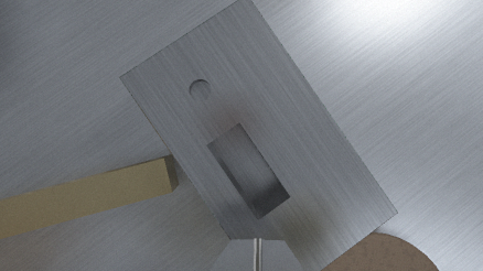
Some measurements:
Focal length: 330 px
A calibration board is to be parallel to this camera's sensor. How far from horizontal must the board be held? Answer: ~3°.
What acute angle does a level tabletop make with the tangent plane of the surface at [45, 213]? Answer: ~0°.
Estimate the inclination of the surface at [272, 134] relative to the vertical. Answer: ~90°.
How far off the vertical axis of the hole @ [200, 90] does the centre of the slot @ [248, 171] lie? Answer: ~0.04 m.
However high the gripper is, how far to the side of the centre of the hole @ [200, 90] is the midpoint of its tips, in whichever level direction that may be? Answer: ~0.06 m.
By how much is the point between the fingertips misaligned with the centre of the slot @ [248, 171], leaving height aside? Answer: ~0.02 m.
